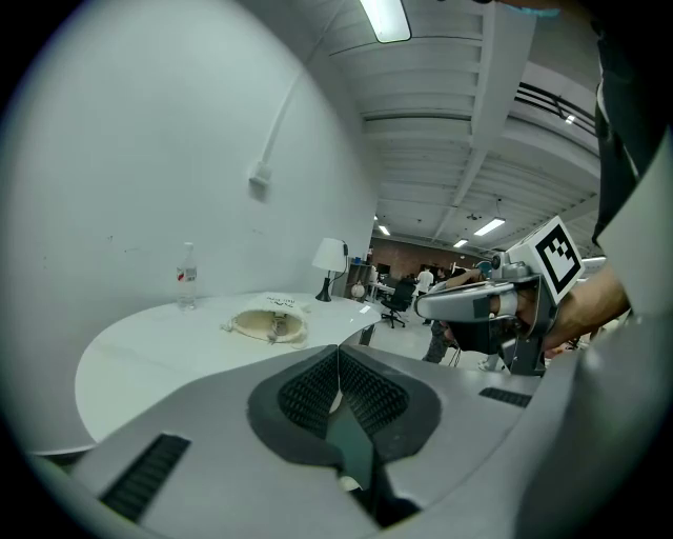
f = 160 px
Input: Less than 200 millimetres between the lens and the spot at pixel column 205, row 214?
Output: no
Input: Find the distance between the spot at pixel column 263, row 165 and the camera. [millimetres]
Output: 598 millimetres
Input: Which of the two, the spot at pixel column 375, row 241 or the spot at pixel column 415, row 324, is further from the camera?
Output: the spot at pixel column 375, row 241
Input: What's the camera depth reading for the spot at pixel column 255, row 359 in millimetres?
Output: 332 millimetres
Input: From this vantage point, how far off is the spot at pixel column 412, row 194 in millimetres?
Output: 2952 millimetres
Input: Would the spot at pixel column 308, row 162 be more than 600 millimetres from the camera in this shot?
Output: yes
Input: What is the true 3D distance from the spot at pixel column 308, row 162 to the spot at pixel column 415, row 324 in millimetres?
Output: 4087 millimetres
